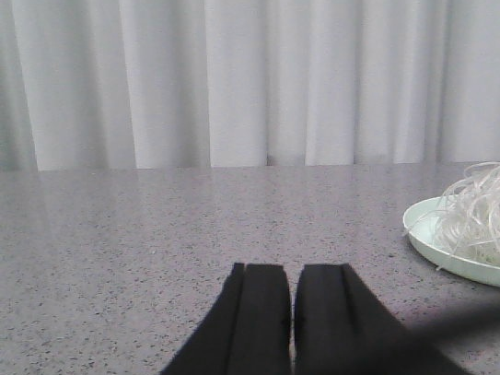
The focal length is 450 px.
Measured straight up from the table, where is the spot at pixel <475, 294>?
It's 0.000 m up.
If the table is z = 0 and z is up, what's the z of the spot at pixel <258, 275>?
It's 0.122 m up.
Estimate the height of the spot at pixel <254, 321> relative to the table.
Its height is 0.123 m.
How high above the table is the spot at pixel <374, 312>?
It's 0.122 m up.
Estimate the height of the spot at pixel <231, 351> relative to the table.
Its height is 0.123 m.
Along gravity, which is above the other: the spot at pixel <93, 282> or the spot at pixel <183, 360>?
It's the spot at pixel <183, 360>.
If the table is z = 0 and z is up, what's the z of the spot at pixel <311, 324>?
Its height is 0.120 m.
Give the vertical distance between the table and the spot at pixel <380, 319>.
It's 0.122 m up.
